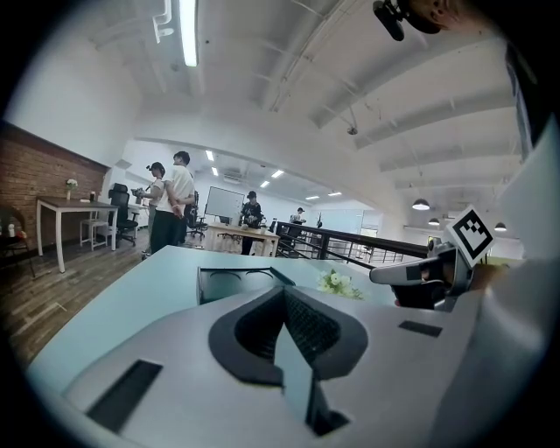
the point at x=346, y=211 observed depth (feet): 18
the point at x=356, y=198 observed depth (feet): 12
the point at x=210, y=190 observed depth (feet): 12
the point at x=247, y=102 observed depth (feet): 7
the point at x=352, y=217 observed depth (feet): 17
the point at x=243, y=230 observed depth (feet): 7
